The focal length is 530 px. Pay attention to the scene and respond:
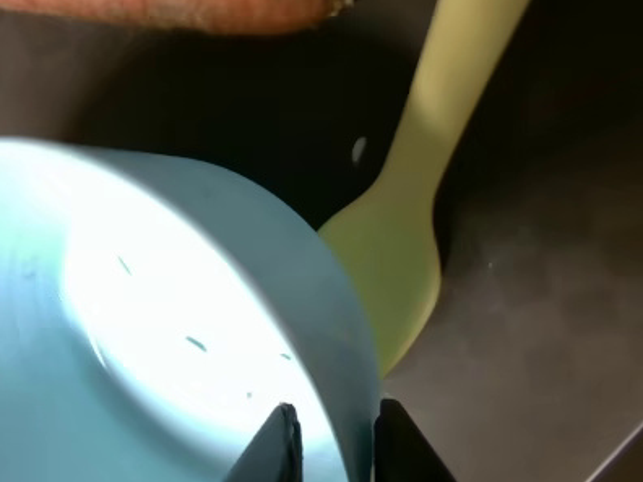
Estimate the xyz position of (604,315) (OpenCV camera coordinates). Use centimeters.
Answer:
(6.9, 1.8, 12.6)

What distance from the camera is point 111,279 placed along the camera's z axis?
12.9 centimetres

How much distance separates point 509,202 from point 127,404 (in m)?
0.111

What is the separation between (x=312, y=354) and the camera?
77 millimetres

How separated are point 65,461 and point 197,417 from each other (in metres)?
0.033

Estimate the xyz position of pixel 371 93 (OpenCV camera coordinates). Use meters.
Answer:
(0.011, -0.033, 0.120)

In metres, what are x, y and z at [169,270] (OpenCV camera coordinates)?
(-0.035, 0.007, 0.123)

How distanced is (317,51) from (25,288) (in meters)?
0.089

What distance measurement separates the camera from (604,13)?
0.104 m

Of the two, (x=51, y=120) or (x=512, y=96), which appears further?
(x=51, y=120)

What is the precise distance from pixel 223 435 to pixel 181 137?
0.255 feet

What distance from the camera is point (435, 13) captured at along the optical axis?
105 millimetres

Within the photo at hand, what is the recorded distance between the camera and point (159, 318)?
13.0 cm

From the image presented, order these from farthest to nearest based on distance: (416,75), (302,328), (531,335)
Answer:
(531,335) → (416,75) → (302,328)

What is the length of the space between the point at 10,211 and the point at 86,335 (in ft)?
0.132

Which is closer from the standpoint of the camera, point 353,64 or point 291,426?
point 291,426

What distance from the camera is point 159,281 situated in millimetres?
125

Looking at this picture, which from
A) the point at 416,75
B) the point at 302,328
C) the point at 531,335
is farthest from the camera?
the point at 531,335

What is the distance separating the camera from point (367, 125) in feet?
0.402

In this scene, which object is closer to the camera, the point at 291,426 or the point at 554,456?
the point at 291,426

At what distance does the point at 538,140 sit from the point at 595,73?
17mm

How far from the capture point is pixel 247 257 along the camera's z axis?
3.18 inches

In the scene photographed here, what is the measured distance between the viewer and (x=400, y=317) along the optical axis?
0.385 feet
